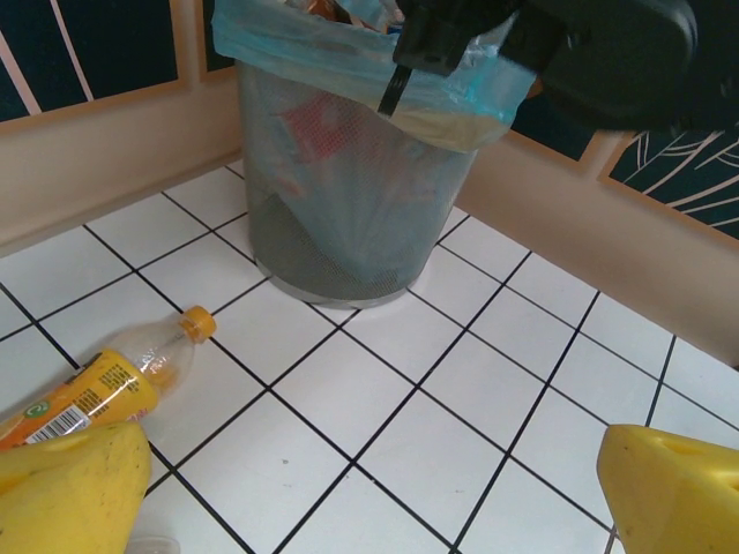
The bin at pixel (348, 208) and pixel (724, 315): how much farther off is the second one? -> ~19.0 centimetres
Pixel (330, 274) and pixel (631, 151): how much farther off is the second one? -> ~10.1 centimetres
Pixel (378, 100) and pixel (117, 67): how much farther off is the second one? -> ~20.5 centimetres
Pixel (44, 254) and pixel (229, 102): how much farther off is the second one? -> ~16.6 centimetres
